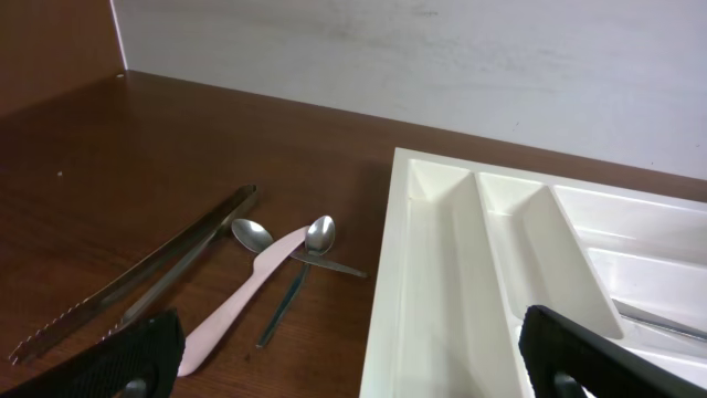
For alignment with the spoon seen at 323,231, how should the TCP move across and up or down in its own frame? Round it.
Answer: Left: 3 centimetres; down: 10 centimetres
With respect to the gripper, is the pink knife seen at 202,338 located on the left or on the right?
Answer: Left
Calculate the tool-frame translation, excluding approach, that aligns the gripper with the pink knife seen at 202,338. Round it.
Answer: Left: 11 centimetres; down: 13 centimetres
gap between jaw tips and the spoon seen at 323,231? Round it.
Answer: 24 centimetres
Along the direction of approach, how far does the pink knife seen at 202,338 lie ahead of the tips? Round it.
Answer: 11 centimetres
